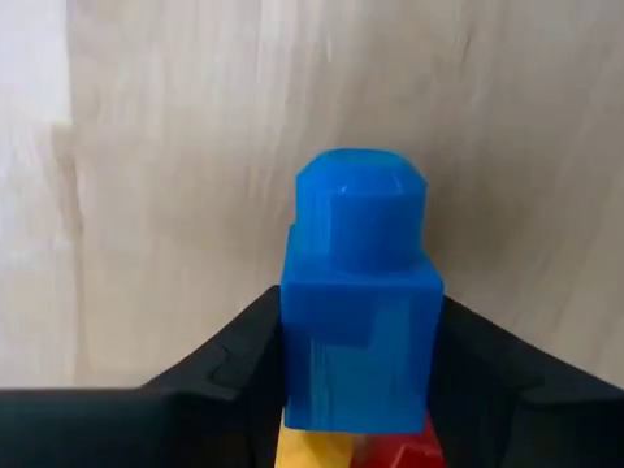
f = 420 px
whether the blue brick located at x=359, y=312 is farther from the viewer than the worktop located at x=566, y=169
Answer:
No.
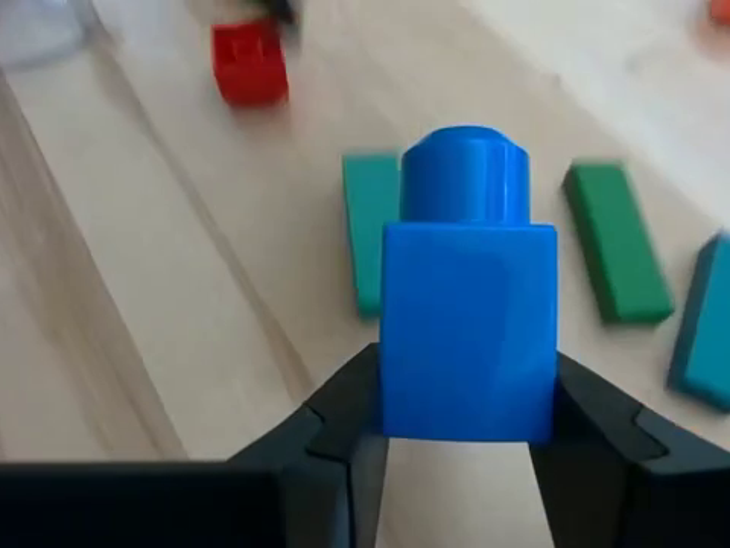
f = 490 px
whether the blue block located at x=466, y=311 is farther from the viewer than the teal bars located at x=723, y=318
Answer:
No.
